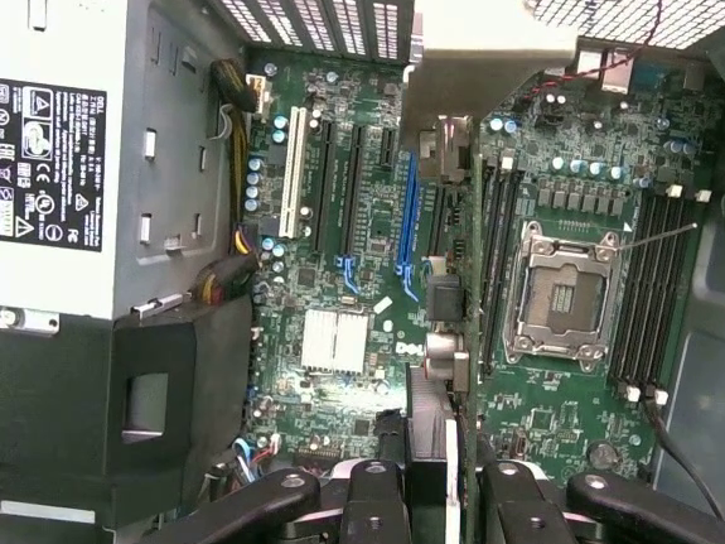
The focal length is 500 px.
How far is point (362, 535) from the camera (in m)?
0.082
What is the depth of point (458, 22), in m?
0.078
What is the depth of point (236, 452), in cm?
26.7
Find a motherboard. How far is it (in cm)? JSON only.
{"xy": [598, 165], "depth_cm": 33.8}
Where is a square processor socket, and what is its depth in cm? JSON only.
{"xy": [564, 287], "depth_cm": 35.4}
